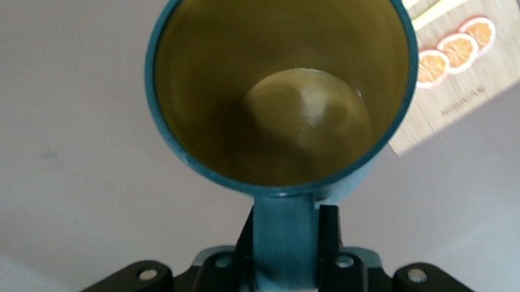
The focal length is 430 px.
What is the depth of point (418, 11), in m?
0.515
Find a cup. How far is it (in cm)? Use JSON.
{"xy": [283, 66], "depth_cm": 19.6}
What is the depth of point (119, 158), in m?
0.550
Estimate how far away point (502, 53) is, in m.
0.576
